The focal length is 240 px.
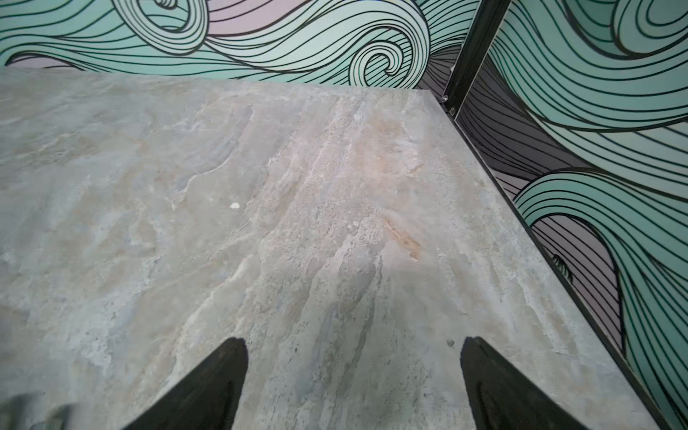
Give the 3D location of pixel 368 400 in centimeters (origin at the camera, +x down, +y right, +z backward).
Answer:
(11.4, 1.4, -15.7)

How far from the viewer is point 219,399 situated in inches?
3.12

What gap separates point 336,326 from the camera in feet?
0.596

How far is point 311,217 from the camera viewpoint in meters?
0.239

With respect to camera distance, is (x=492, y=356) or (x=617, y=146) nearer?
(x=492, y=356)

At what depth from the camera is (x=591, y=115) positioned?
26.0 cm

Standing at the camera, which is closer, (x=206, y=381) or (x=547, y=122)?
(x=206, y=381)

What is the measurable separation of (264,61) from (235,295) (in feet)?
1.177

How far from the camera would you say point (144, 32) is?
13.39 inches

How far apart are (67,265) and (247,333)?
5.85 inches

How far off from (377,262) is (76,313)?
22.2cm

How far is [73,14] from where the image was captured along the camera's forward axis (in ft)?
1.032

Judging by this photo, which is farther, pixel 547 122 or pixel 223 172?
pixel 547 122

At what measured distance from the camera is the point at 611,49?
0.241 metres

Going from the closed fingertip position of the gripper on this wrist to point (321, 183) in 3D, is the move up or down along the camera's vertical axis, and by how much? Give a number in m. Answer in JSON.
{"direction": "up", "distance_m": 0.081}

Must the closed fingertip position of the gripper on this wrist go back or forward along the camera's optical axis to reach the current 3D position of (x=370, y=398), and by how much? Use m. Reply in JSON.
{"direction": "forward", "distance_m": 0.063}

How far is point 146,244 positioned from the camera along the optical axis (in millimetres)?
201

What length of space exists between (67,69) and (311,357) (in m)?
0.500

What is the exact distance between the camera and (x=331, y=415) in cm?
15.0

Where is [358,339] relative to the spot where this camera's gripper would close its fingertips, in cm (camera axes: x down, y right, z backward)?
(3.7, 0.7, -8.3)

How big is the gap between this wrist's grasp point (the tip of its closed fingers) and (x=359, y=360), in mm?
88

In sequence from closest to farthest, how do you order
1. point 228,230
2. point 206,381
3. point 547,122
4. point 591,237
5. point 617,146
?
point 206,381 → point 228,230 → point 617,146 → point 591,237 → point 547,122

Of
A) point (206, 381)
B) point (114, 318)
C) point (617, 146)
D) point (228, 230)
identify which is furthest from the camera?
point (617, 146)

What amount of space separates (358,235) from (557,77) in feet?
1.000

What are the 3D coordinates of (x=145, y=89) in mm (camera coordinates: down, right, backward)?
(-162, -285, -339)

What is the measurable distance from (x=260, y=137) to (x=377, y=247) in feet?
0.657

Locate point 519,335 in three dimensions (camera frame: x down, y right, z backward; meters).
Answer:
(0.093, 0.140, -0.196)
